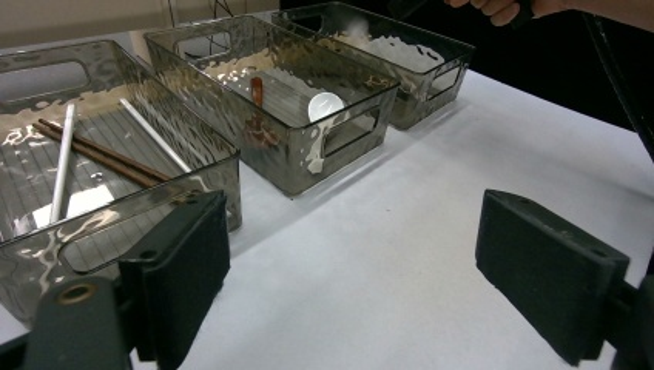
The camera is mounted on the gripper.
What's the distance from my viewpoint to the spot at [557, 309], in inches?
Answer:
The spot at [557, 309] sits about 2.8 inches away.
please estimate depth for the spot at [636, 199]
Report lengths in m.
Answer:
I'd say 0.364 meters.
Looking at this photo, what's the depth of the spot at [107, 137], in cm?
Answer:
Roughly 34.7 centimeters.
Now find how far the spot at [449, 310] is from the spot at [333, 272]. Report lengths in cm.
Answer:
Roughly 8.9 centimeters.
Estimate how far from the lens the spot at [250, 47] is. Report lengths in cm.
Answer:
It's about 48.7 centimeters away.
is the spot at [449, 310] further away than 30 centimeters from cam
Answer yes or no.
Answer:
no
